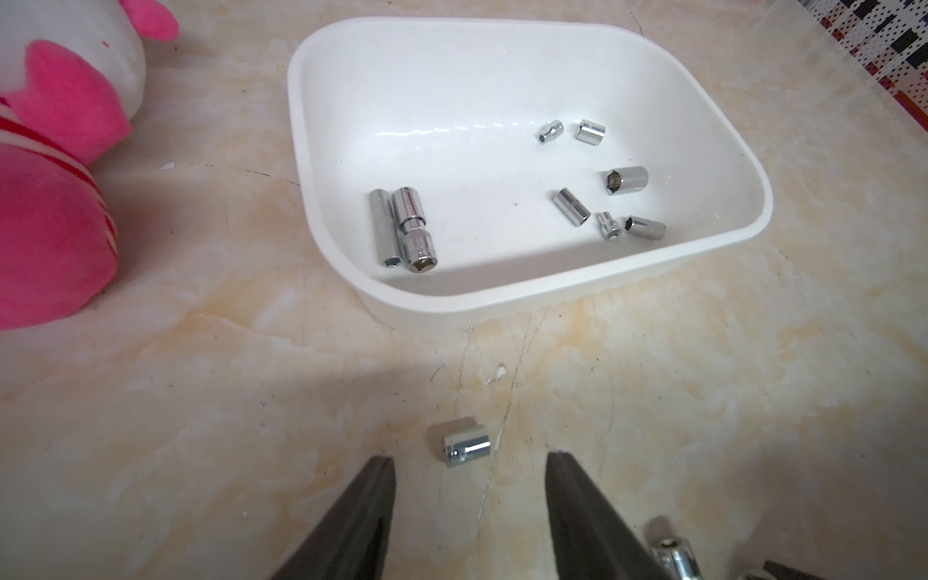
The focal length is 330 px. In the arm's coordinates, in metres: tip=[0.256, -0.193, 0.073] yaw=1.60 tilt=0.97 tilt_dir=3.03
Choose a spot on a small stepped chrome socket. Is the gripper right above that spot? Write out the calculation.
Small stepped chrome socket: pixel (407, 206)
Where the gripper would land: (441, 470)
Error right in the picture ≈ -0.027 m
Error up in the picture ≈ 0.127 m
Picture right, in the arm's axes = (cos(yaw), sin(yaw)) = (cos(1.60), sin(1.60)) = (-0.029, 1.000)
Picture up, in the arm's axes = (-sin(yaw), cos(yaw)) = (-1.000, -0.029)
Move = error right × picture right + error up × picture up = -0.027 × (-0.029, 1.000) + 0.127 × (-1.000, -0.029) = (-0.126, -0.031) m
Goal = tip + move = (0.256, -0.193) + (-0.126, -0.031) = (0.130, -0.224) m
Length of the move = √((-0.126)² + (-0.031)²) = 0.130 m
Lined up (within 0.02 m)? 0.130 ≥ 0.02, so no
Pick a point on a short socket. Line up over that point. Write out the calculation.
Short socket: pixel (626, 180)
Where the gripper would land: (441, 470)
Error right in the picture ≈ 0.125 m
Error up in the picture ≈ 0.174 m
Picture right, in the arm's axes = (cos(yaw), sin(yaw)) = (cos(1.60), sin(1.60)) = (-0.029, 1.000)
Picture up, in the arm's axes = (-sin(yaw), cos(yaw)) = (-1.000, -0.029)
Move = error right × picture right + error up × picture up = 0.125 × (-0.029, 1.000) + 0.174 × (-1.000, -0.029) = (-0.178, 0.120) m
Goal = tip + move = (0.256, -0.193) + (-0.178, 0.120) = (0.078, -0.073) m
Length of the move = √((-0.178)² + 0.120²) = 0.215 m
Already lined up (within 0.02 m)? 0.215 ≥ 0.02, so no
